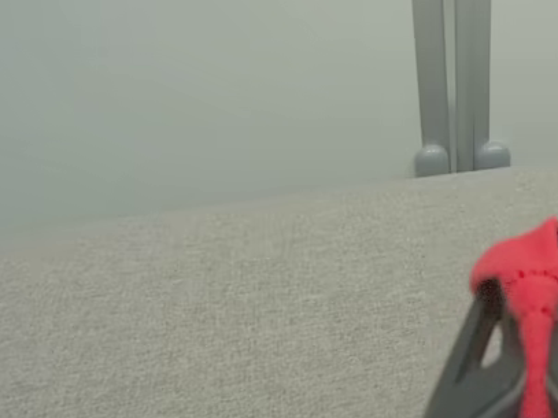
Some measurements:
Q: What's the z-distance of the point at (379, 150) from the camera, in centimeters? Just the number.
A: 76.7
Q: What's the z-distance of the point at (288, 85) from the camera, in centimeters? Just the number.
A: 73.0
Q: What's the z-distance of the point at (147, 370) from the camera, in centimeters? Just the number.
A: 32.5
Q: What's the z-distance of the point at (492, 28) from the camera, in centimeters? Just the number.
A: 68.4
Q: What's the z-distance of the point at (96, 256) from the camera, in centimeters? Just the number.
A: 42.4
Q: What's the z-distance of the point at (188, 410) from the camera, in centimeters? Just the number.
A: 29.9
